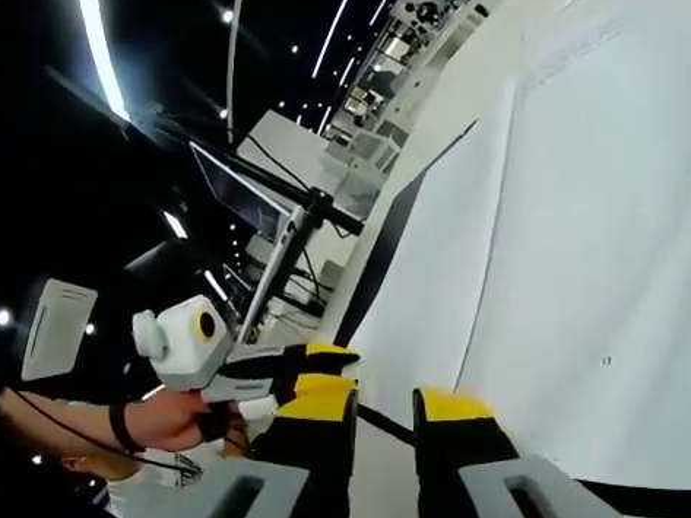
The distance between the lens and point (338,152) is 379.8 cm.
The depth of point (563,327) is 8.5 cm.
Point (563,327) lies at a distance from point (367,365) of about 18.2 cm.
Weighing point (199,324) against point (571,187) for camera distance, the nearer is point (571,187).
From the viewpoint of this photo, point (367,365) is 24.5 cm away.
